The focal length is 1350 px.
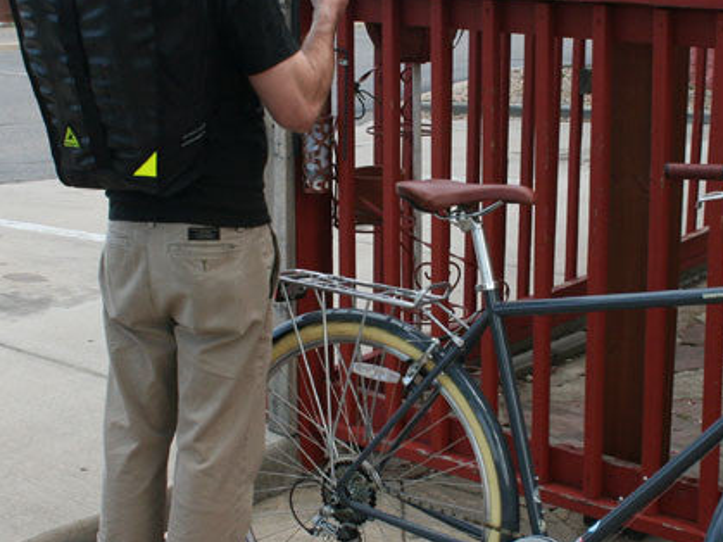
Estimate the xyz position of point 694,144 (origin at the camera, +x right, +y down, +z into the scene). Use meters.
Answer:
(1.37, -0.52, 5.52)

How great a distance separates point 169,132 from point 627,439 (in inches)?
66.6

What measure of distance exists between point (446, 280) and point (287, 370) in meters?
0.57

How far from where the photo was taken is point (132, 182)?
2599mm

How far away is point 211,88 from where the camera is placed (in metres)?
2.65

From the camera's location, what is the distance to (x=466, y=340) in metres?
2.92

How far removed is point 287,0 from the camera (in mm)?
3721

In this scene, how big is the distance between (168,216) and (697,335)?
3.24 meters

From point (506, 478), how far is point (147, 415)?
79 cm

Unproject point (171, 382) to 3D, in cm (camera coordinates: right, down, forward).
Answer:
(-41, 24, 294)

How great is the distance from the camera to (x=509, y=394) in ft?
9.38

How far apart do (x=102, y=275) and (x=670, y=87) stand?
4.49ft

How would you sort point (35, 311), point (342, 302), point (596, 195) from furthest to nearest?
point (35, 311)
point (342, 302)
point (596, 195)

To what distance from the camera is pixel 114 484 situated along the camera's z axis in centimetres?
300

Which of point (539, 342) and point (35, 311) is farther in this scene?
point (35, 311)

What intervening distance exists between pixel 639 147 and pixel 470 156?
3.49 feet

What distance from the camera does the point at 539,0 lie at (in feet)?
10.8

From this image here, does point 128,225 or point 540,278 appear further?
point 540,278

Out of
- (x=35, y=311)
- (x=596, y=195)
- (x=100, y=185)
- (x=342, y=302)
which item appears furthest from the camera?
(x=35, y=311)

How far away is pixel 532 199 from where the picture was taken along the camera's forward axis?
295cm

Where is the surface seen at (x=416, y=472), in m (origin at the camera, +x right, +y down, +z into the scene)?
(0.15, 0.53, 3.56)

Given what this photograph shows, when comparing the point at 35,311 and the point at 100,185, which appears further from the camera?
the point at 35,311

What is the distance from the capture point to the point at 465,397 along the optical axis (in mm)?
2933
